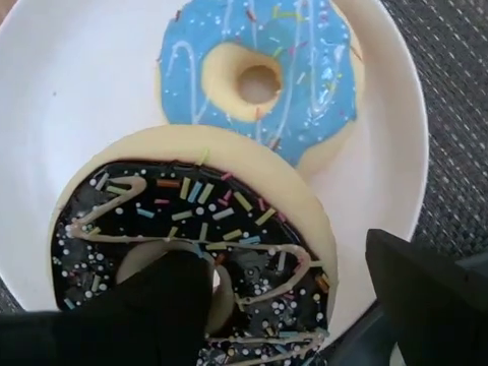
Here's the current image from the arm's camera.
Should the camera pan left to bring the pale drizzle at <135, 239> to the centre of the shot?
yes
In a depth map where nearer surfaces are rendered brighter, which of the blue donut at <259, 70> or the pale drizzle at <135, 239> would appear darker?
the blue donut
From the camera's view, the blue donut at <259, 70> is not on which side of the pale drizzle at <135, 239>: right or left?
left
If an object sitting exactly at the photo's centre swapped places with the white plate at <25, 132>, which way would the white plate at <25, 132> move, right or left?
right
